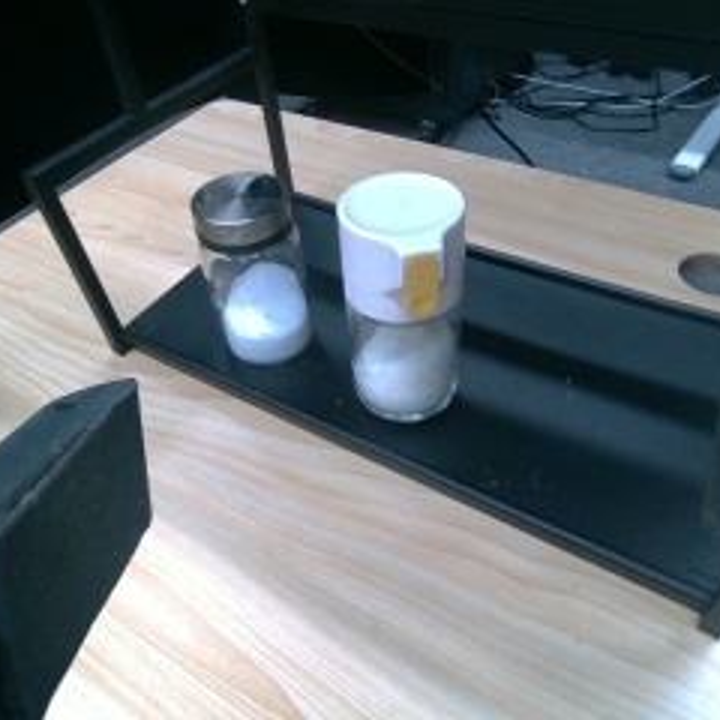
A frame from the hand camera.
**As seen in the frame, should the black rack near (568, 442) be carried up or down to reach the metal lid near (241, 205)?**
up

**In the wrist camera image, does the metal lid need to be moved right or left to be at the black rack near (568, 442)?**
right

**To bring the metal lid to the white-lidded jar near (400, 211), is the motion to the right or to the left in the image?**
right

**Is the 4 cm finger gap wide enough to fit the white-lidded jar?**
nope

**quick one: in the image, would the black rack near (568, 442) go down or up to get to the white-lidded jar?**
up

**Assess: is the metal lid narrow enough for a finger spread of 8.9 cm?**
yep

